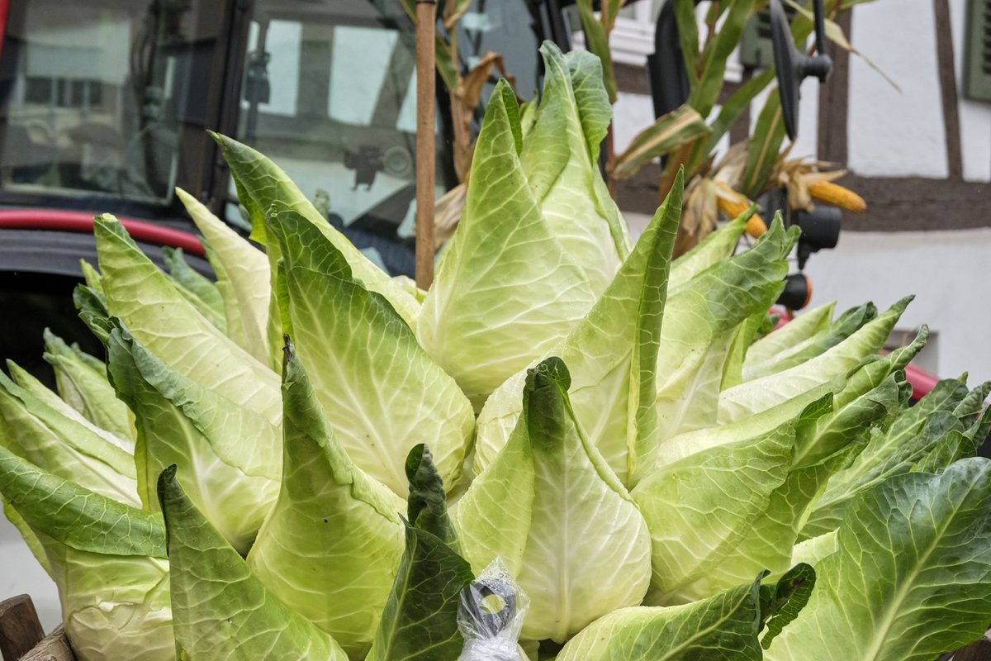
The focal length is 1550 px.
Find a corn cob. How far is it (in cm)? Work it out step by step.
Pixel: (836, 195)
Opposite edges: (808, 185), (866, 206)
Size in pixels = sqrt((866 - 808)**2 + (206 - 185)**2) = 62 px
True size ~ 10.0 cm
Distance = focal length * true size / size in pixels = 1550 * 10.0 / 62 = 250.0 cm
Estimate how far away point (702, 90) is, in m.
2.408
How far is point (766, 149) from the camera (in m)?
2.475
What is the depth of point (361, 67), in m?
2.308
